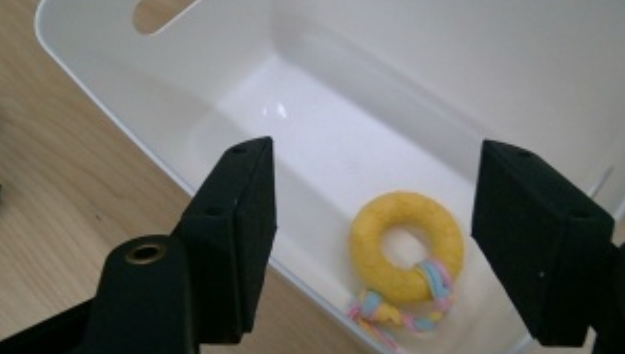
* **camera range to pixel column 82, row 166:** 35.7cm
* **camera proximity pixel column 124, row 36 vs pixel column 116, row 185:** pixel column 124, row 36
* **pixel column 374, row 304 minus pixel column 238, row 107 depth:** -7.7cm
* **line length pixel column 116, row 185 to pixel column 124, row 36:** 12.3cm
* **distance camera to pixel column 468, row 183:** 30.6cm
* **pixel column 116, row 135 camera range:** 36.4cm
